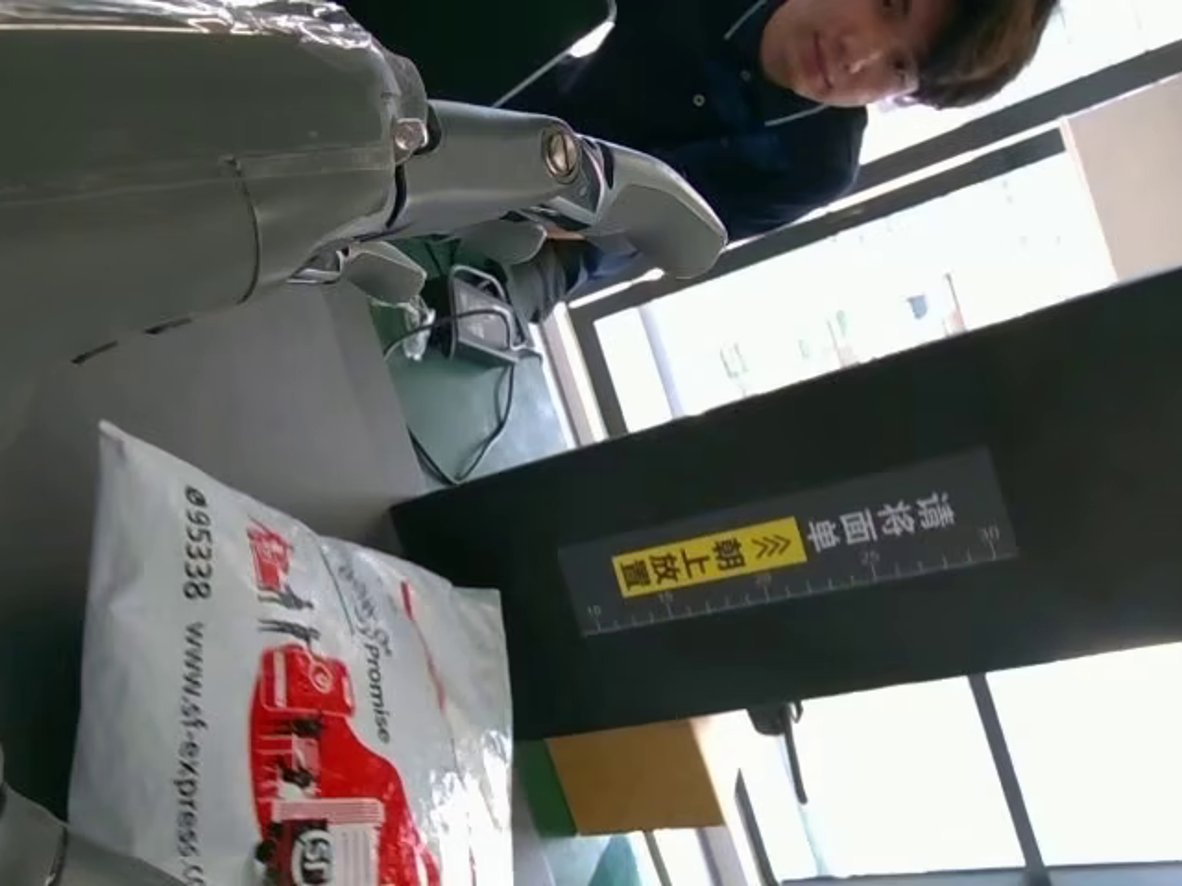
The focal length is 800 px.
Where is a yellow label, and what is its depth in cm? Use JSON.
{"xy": [756, 549], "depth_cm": 36.2}
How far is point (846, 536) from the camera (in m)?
0.347
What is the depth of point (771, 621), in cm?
36.3
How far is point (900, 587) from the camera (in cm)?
34.1
